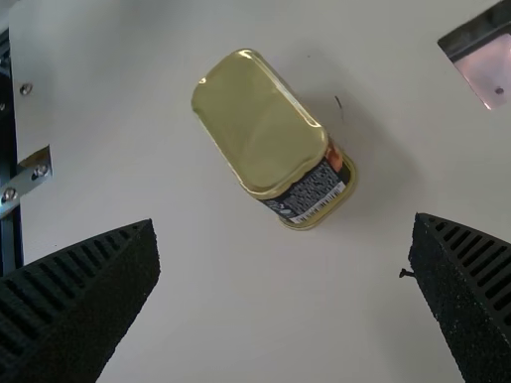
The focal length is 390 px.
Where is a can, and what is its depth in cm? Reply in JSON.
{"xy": [285, 160], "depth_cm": 19.5}
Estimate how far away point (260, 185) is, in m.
0.197
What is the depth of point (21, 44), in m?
0.415
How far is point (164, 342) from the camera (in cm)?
25.0
